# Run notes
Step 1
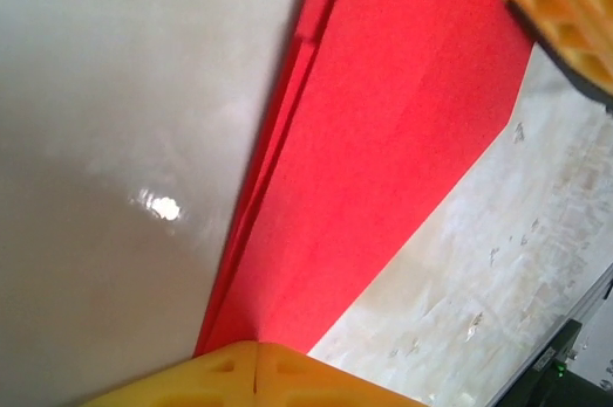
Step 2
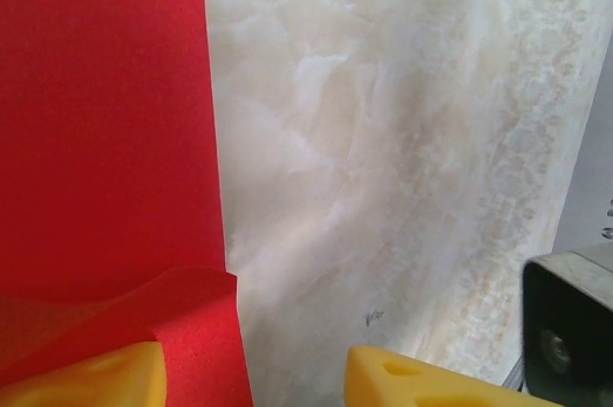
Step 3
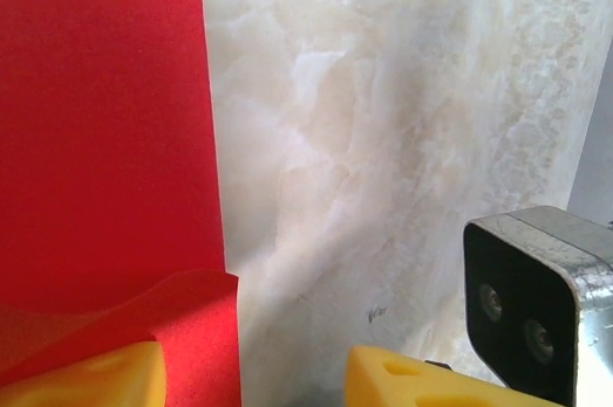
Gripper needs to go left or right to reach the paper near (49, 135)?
Left, as far as I can tell.
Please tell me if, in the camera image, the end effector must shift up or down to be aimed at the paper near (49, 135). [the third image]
Shift up.
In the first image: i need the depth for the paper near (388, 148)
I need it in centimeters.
Somewhere near 10.0 centimetres.
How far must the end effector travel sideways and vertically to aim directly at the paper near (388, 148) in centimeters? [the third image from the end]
It needs 2.9 centimetres to the right and 3.8 centimetres up.
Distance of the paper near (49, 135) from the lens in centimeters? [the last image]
It's 6.7 centimetres away.
